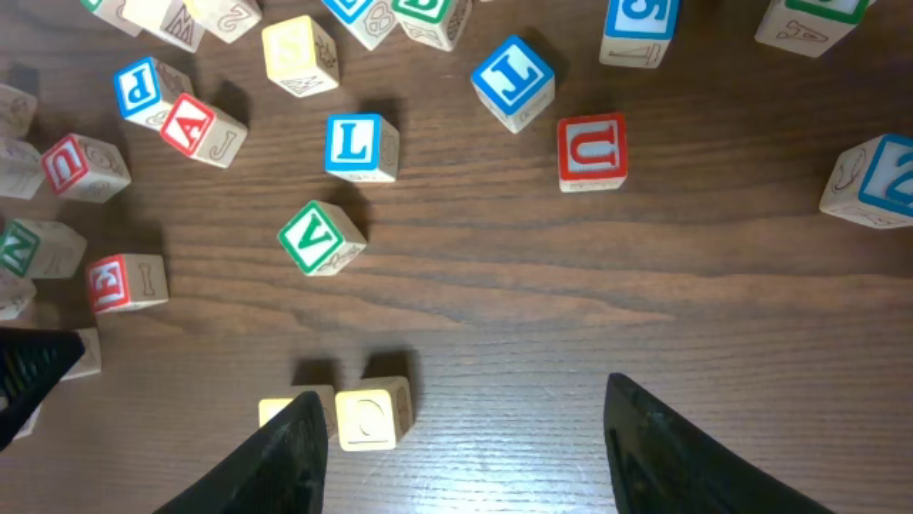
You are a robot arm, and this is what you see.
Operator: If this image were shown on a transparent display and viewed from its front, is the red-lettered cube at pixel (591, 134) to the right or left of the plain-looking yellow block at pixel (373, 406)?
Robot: right
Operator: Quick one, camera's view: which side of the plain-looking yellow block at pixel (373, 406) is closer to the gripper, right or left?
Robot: right
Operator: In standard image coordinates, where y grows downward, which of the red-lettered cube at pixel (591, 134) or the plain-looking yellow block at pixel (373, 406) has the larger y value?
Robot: the plain-looking yellow block
